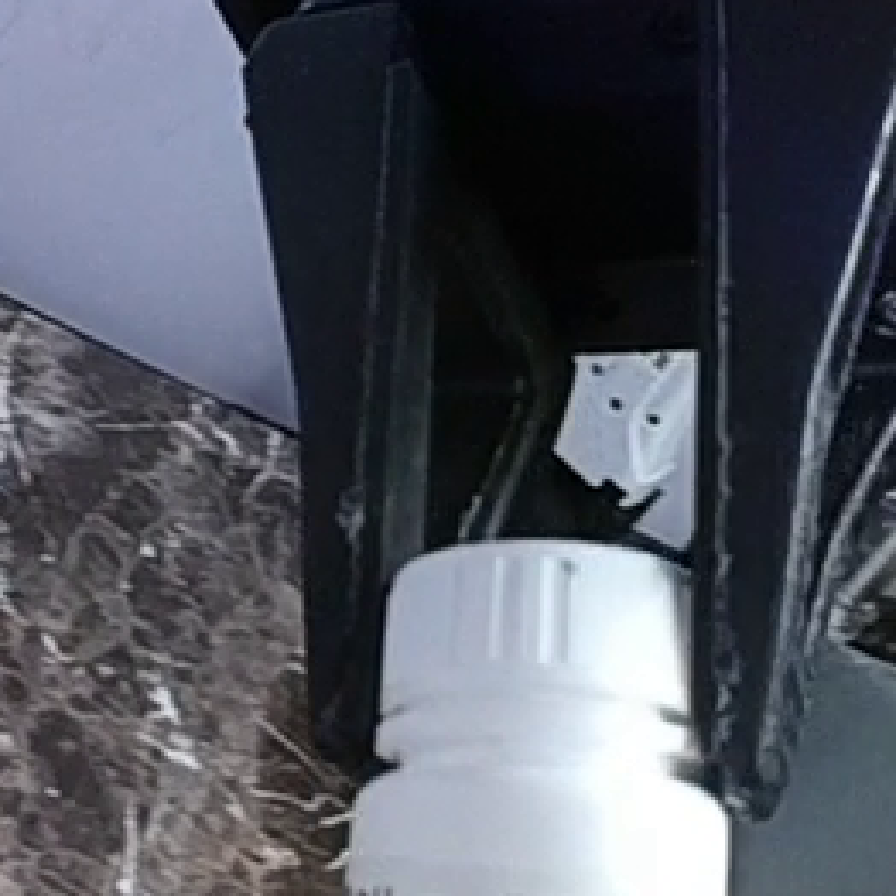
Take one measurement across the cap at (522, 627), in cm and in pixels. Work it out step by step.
Physical size ≈ 2.5 cm
Edges: (388, 626), (685, 629)
Size in the image = sqrt((685 - 388)^2 + (629 - 626)^2) = 297 px
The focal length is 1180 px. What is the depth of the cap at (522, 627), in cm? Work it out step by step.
Distance = focal length * physical size / size in the image = 1180 * 2.5 / 297 = 9.9 cm
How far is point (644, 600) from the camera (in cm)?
9.3
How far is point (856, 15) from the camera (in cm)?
10.3
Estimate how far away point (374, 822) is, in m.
0.089
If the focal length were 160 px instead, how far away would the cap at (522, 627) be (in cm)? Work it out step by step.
Distance = focal length * physical size / size in the image = 160 * 2.5 / 297 = 1.3 cm
